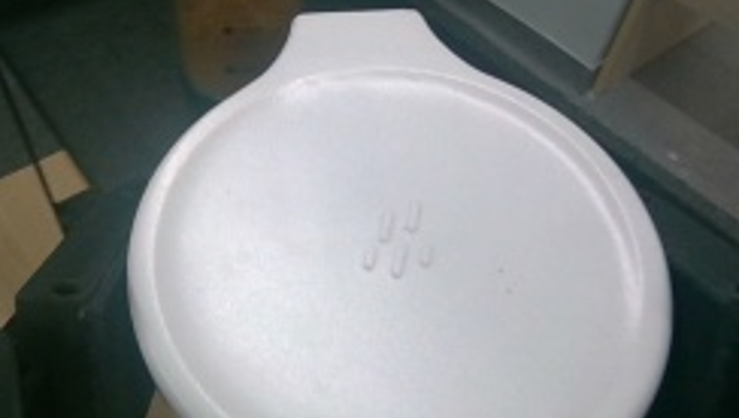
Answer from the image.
how far apart pixel (x=676, y=56) and the white lid at (x=401, y=274)
Give it in metres.
2.170 metres
Judge whether pixel (x=222, y=404) lies more than 0.031 metres away from the camera.
Yes
I'm trying to figure out how much farther back pixel (x=676, y=56) is than pixel (x=265, y=155). Any idea (metres)?
1.915 metres
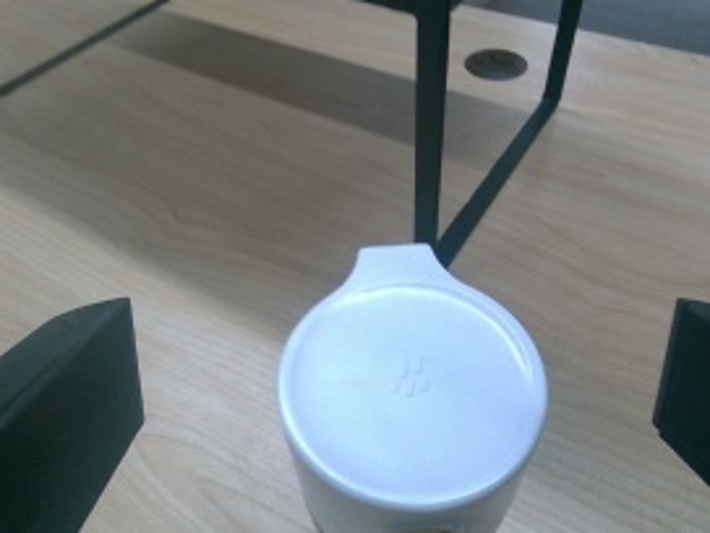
how far apart pixel (x=588, y=322) and the white lid at (x=413, y=393)
Give it in metres.
0.217 metres
Judge whether pixel (x=578, y=340) lies more than 0.2 metres away from the camera.
Yes
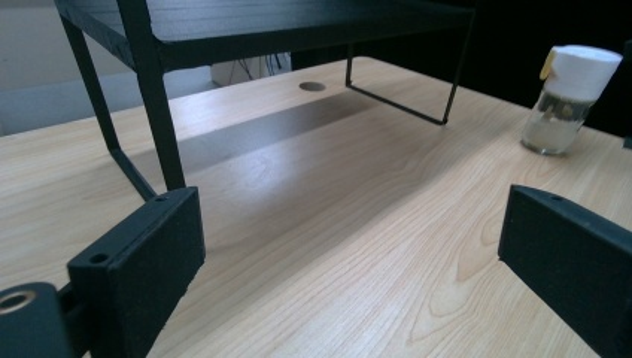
how far apart the shaker at (x=568, y=102) and pixel (x=297, y=184)
Give it in metres.
0.351 metres
Judge whether the shaker at (x=568, y=102) lies more than 0.7 metres away from the camera.
No
